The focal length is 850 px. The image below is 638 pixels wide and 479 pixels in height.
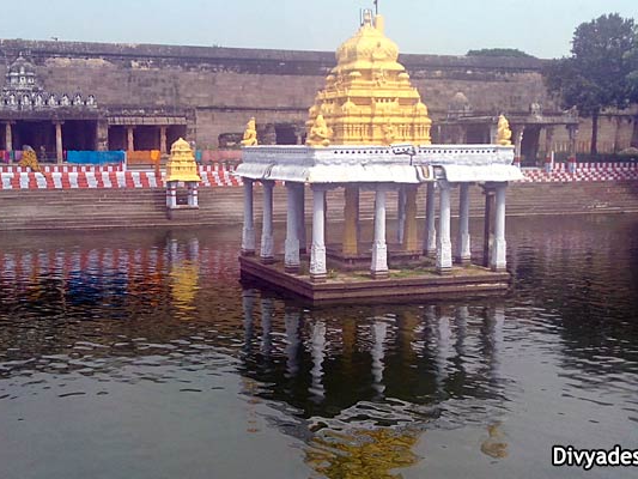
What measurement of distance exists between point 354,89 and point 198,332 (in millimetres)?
8378

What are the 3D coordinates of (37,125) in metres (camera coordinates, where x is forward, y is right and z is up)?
(48.97, -16.57, 6.75)

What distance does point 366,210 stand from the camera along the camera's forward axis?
39.3 meters

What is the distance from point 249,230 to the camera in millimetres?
25057

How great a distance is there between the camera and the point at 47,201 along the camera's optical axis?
116ft

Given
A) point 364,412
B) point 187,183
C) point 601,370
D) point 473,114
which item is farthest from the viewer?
point 473,114

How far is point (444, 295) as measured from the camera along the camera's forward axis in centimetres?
2176

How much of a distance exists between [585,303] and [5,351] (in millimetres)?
13685

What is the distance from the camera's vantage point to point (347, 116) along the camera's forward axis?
2218 centimetres

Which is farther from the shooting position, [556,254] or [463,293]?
[556,254]

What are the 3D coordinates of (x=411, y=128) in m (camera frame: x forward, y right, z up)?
(22.82, 2.44, 2.95)

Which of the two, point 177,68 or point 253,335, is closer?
point 253,335

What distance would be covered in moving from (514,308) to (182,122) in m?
31.6

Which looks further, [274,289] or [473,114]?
[473,114]

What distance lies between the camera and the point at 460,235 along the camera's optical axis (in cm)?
2427

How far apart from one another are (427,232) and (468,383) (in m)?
11.4

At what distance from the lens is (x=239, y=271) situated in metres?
25.3

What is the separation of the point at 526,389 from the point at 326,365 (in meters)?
3.53

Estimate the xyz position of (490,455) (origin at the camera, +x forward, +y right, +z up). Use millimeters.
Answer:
(11735, 2319, -2938)

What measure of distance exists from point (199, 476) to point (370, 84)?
1427cm

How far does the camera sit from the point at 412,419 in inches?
513

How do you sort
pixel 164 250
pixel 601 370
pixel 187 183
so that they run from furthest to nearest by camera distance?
1. pixel 187 183
2. pixel 164 250
3. pixel 601 370

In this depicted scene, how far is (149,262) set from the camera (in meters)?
26.6
